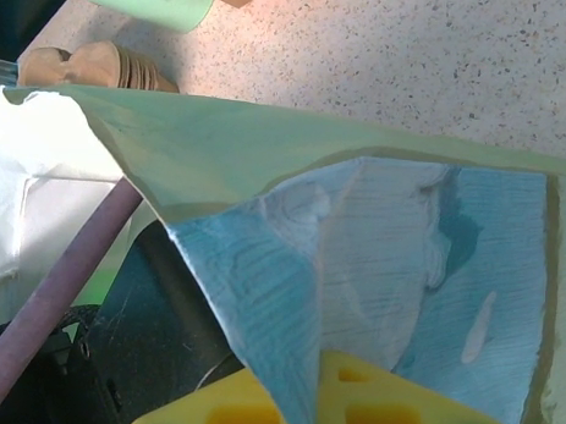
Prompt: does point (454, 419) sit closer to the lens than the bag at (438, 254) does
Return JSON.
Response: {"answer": true}

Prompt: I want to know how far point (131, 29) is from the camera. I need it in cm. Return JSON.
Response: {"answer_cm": 59.6}

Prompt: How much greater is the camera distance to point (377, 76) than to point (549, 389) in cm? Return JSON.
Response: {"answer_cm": 19.2}

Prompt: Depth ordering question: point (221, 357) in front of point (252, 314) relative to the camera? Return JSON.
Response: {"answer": false}

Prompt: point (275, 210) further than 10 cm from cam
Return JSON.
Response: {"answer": false}

